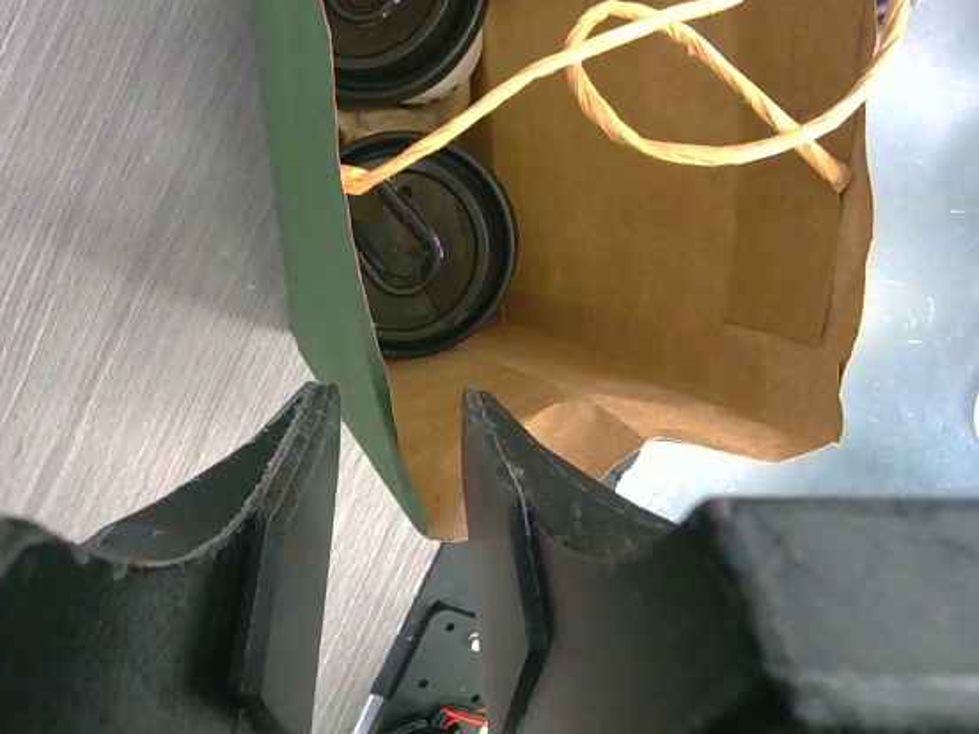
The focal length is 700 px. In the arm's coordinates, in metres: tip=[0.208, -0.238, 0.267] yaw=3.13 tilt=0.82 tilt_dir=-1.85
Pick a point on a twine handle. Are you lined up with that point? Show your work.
Twine handle: pixel (646, 20)
Where the gripper would land, going straight down: (397, 397)
Error right in the image ≈ 0.037 m
Error up in the image ≈ 0.072 m
Image right, in the arm's axes = (cos(yaw), sin(yaw)) = (cos(3.13), sin(3.13)) = (-1.000, 0.012)
Image up, in the arm's axes = (-sin(yaw), cos(yaw)) = (-0.012, -1.000)
Move = error right · image right + error up · image up = 0.037 · (-1.000, 0.012) + 0.072 · (-0.012, -1.000) = (-0.038, -0.072) m
New position = tip + move = (0.208, -0.238) + (-0.038, -0.072) = (0.170, -0.310) m
Distance to move = √((-0.038)² + (-0.072)²) = 0.081 m
Lined up (within 0.02 m)? 0.081 ≥ 0.02, so no
